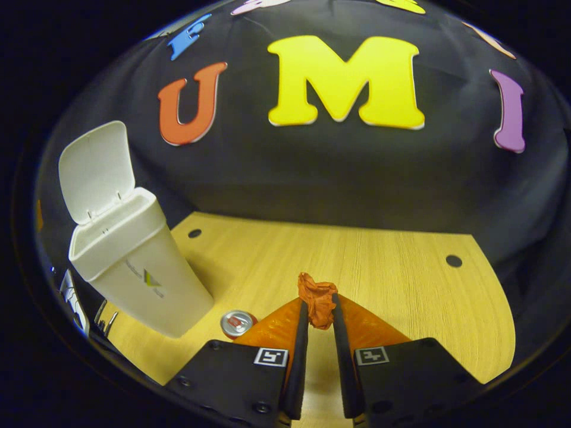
Camera-to-spot at pixel column 297, row 163 range?

48.6 cm

Range to the spot at pixel column 249, row 91?

39.3 cm

Give the depth of the spot at pixel column 361, row 278 relative to the camera.

40.9 cm

What distance separates the spot at pixel column 250, row 192 from the camera?

59.7 cm

